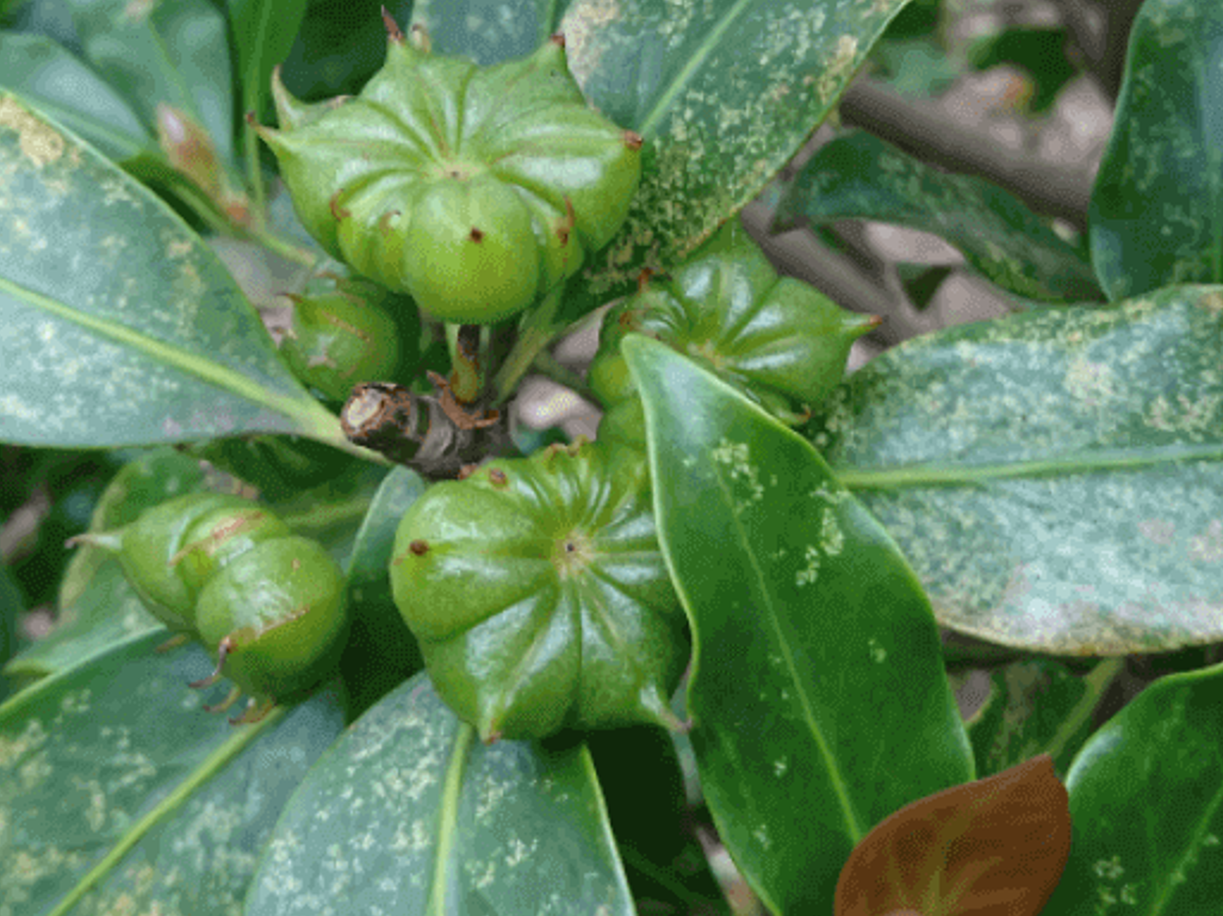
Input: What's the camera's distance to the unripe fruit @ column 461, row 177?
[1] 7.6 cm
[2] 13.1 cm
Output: [2]
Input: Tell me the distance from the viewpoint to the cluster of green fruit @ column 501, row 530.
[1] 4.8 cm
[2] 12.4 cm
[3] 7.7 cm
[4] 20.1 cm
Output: [2]
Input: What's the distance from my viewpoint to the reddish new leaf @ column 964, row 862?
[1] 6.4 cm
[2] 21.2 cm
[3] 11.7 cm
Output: [3]
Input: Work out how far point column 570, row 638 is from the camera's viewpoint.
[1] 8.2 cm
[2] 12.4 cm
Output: [2]
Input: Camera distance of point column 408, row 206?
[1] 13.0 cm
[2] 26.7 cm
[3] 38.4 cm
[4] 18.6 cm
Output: [1]
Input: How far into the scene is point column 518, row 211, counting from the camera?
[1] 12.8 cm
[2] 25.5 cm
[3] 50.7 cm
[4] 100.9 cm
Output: [1]
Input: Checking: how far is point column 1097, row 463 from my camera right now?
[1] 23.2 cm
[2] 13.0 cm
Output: [2]
